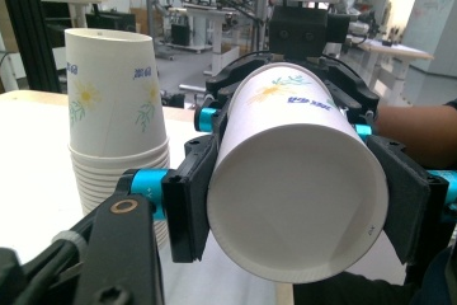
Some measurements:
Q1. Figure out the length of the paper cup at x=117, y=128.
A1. 9.6 cm

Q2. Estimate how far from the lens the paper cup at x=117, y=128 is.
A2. 19.0 cm

